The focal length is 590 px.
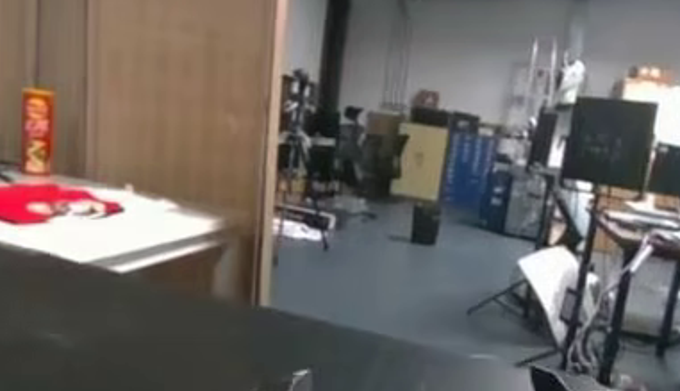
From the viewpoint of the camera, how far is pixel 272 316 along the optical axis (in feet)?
2.32

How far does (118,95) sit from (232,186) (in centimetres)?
38.4

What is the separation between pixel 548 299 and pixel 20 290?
289.8 cm

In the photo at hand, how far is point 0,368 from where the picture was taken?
519 mm

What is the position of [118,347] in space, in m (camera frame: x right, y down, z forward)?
(-0.214, 0.148, 0.583)

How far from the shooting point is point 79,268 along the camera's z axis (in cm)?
80.8

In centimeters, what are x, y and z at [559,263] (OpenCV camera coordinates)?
(130.2, 40.0, 335.4)

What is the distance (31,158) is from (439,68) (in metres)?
6.79

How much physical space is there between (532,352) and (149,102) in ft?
7.25

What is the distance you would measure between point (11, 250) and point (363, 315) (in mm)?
2494

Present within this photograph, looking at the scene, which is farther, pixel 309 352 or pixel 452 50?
pixel 452 50

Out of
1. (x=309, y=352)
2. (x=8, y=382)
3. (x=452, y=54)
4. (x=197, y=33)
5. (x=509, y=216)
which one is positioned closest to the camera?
(x=8, y=382)

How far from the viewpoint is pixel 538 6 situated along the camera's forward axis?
7465 millimetres

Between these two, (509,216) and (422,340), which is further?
(509,216)

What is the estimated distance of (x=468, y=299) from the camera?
3.76 m

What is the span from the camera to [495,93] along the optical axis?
7638 mm

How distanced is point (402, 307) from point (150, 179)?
6.805ft

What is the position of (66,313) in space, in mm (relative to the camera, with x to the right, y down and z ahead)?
(-294, 129, 657)

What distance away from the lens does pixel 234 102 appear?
1643 millimetres

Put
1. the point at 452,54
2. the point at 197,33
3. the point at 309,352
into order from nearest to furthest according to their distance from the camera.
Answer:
1. the point at 309,352
2. the point at 197,33
3. the point at 452,54

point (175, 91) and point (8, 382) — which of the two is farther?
point (175, 91)

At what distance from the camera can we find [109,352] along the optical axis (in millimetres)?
572

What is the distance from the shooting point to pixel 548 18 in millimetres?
7442
